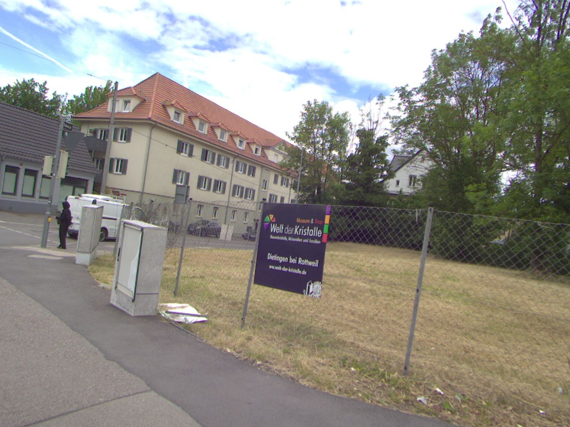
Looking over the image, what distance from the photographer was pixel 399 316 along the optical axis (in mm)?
6586

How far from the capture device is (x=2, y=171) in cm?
2589

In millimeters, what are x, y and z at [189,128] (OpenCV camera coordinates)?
(-9812, -8398, 41900)

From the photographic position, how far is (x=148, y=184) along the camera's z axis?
3707 centimetres

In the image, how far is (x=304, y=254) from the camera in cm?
460

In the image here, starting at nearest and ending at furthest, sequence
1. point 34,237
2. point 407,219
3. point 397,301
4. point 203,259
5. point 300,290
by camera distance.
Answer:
point 300,290 < point 397,301 < point 203,259 < point 34,237 < point 407,219

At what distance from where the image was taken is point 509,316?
7489mm

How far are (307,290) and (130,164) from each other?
36.1m

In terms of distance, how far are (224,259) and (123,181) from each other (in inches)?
1120

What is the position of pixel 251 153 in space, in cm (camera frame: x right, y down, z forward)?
(-432, -745, 5307)

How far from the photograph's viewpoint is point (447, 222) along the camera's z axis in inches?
1279

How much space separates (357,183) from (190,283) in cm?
2876

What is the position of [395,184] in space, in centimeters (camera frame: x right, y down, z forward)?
(1205, -300, 4537)

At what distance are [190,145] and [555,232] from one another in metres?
33.2

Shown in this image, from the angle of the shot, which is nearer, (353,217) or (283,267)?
(283,267)

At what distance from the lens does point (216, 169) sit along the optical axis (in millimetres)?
45973

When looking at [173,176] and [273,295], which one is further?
[173,176]

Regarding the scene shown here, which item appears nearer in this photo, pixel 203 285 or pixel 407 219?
pixel 203 285

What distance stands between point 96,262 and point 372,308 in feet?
23.1

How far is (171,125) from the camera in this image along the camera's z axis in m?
38.5

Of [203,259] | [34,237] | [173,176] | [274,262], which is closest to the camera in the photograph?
[274,262]

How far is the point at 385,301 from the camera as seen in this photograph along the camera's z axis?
7.78m

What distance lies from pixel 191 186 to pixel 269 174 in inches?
638
